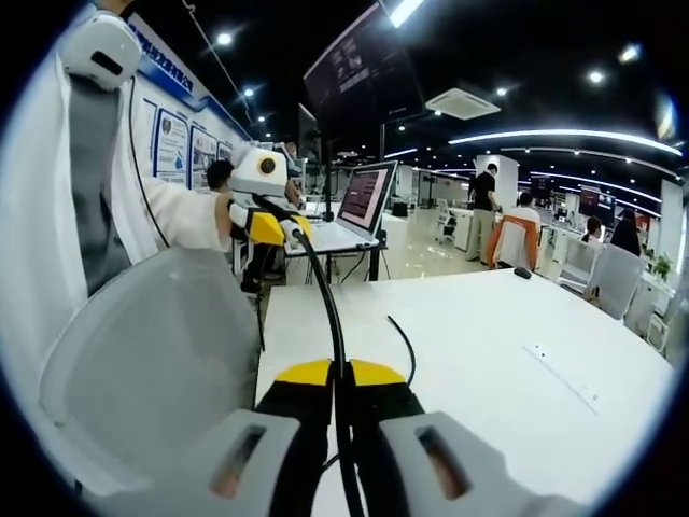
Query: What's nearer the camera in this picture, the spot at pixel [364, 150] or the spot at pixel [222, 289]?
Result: the spot at pixel [222, 289]
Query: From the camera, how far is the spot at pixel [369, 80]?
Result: 0.49 m
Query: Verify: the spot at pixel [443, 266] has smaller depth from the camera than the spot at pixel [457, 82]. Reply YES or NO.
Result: NO
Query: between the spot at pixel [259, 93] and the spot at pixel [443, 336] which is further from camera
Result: the spot at pixel [259, 93]
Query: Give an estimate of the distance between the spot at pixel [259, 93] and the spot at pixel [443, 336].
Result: 4.01 m
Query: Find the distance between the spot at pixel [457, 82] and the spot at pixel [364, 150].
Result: 2.44 m
